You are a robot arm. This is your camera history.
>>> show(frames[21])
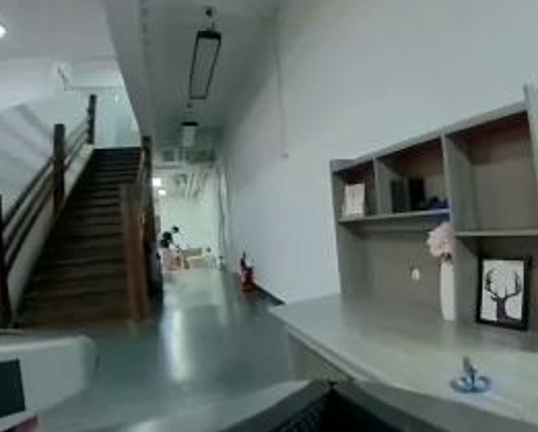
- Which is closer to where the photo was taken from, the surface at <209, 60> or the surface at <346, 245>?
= surface at <346, 245>
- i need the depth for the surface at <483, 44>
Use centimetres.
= 70
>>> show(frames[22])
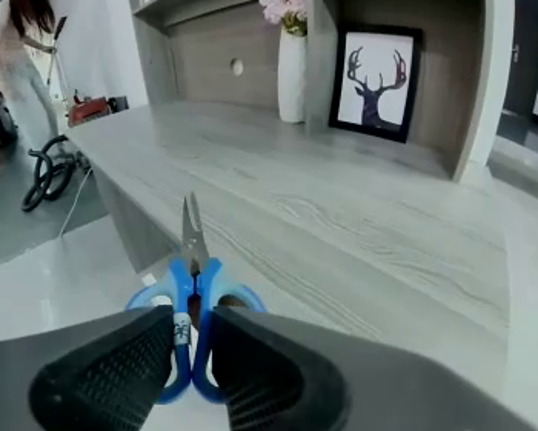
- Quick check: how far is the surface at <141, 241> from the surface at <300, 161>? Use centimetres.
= 84
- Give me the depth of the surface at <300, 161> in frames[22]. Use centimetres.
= 35
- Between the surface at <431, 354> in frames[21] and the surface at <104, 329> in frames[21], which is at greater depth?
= surface at <104, 329> in frames[21]
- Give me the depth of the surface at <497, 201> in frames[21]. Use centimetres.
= 70
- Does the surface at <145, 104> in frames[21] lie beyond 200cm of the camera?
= yes
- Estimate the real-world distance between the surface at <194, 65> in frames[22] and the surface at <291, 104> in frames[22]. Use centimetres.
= 43
